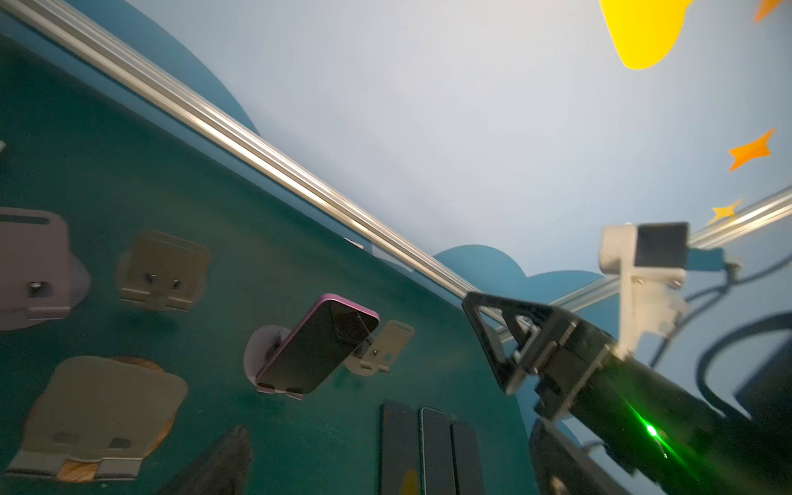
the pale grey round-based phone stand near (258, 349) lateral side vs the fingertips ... left
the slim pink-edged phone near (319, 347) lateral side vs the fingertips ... left
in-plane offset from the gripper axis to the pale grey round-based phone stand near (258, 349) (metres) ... left by 0.165, down by 0.148
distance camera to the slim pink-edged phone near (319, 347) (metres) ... 0.283
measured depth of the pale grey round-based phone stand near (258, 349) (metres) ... 0.352
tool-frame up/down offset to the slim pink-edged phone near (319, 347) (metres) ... down by 0.101
